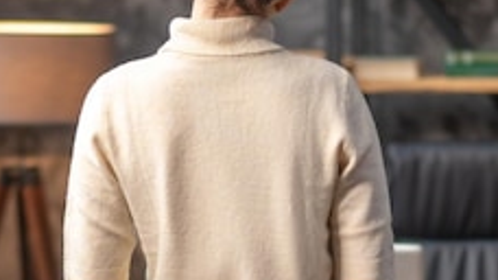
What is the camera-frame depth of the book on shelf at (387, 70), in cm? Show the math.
Edge pixels: (344, 65), (420, 65)
Actual span parallel to the image plane ~ 18.8 cm
Apparent span = 420 - 344 = 76 px
Focal length ~ 2260 px
Distance = focal length * actual span / apparent span = 2260 * 18.8 / 76 = 559.1 cm
